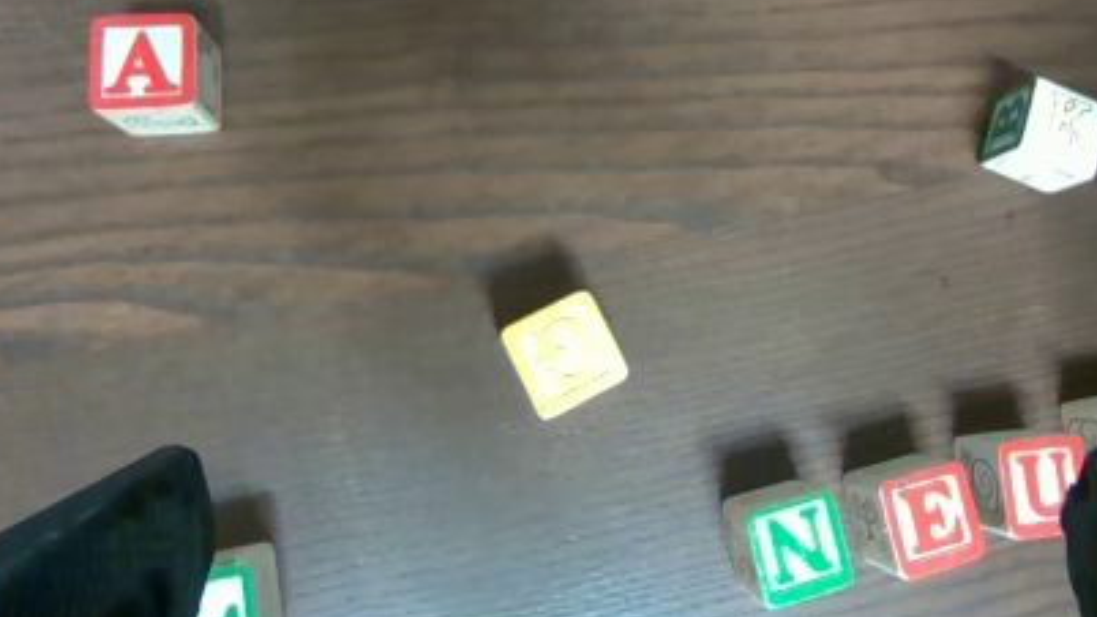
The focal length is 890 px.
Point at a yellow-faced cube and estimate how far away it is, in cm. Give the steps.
Location: (566, 359)
Opposite edges: (519, 378), (610, 332)
Span in the image = √((610 − 519)² + (378 − 332)²) = 102 px
Physical span ≈ 3.0 cm
Distance = focal length × physical span / span in the image = 890 × 3.0 / 102 = 26.2 cm
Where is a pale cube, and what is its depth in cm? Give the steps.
Location: (1046, 121)
Opposite edges: (1028, 183), (1065, 89)
Span in the image = √((1065 − 1028)² + (183 − 89)²) = 101 px
Physical span ≈ 3.6 cm
Distance = focal length × physical span / span in the image = 890 × 3.6 / 101 = 31.7 cm
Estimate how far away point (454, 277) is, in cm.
29.9
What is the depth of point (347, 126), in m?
0.30
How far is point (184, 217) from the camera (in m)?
0.29
